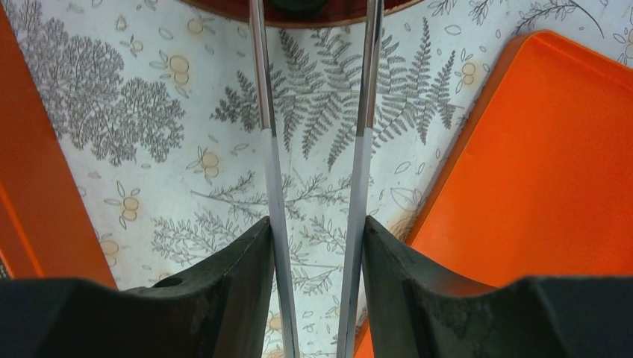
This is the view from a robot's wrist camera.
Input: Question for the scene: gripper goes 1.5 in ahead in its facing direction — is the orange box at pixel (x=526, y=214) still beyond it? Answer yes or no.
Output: Yes
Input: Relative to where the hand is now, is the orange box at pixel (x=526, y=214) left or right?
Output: right
